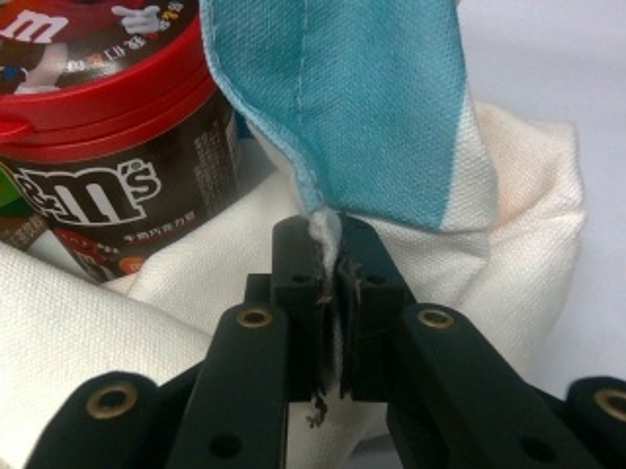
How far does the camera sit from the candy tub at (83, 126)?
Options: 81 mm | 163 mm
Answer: 81 mm
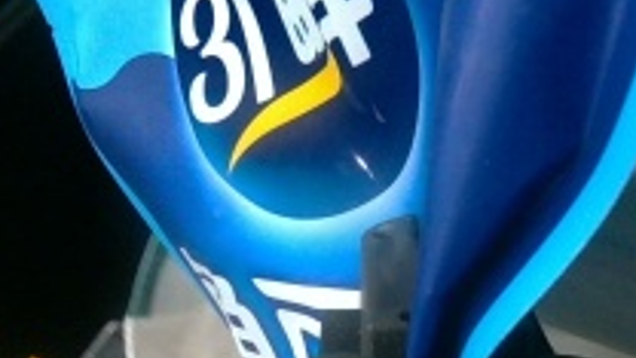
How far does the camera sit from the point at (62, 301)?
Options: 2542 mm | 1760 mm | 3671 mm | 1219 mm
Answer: 1219 mm
